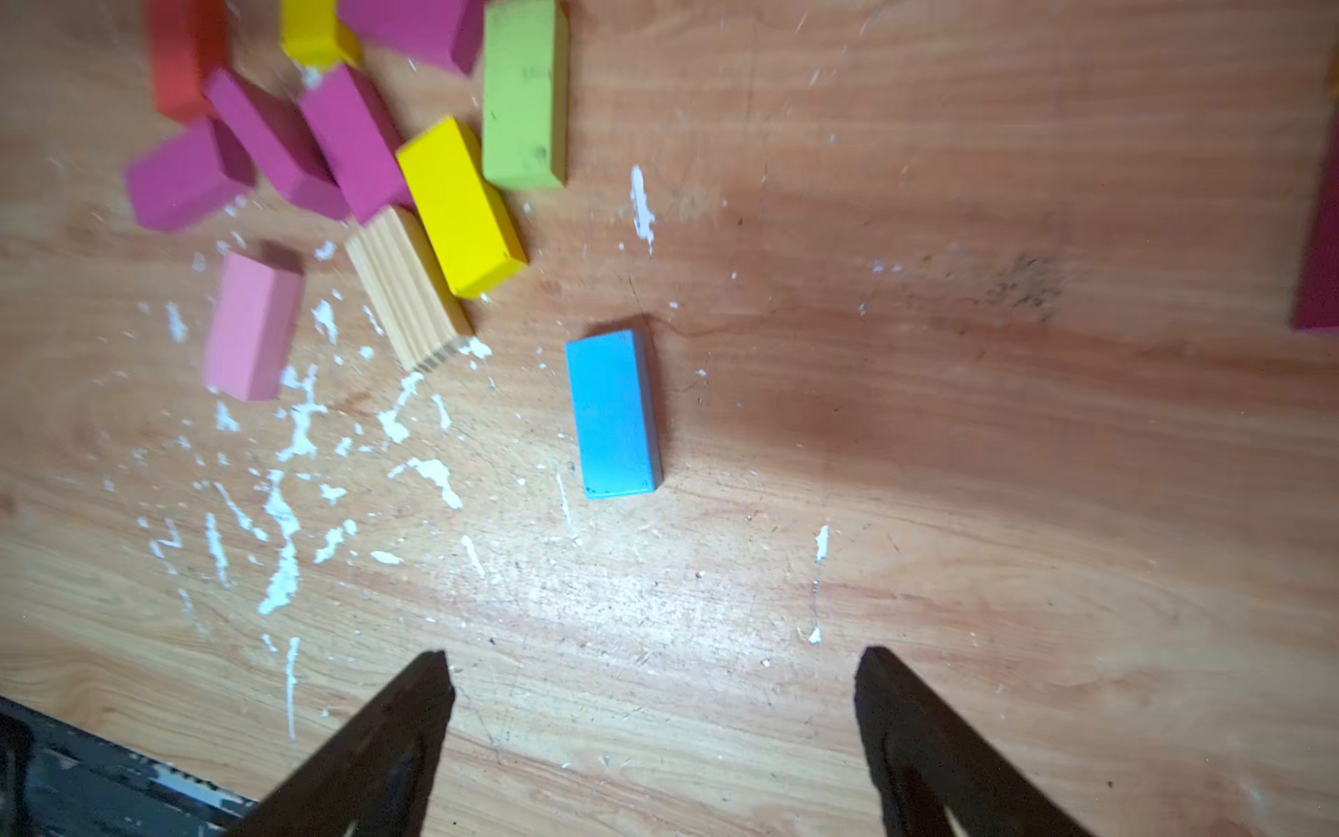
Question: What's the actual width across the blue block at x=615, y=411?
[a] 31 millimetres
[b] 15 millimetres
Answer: [a] 31 millimetres

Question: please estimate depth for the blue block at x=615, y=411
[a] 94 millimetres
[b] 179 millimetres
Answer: [b] 179 millimetres

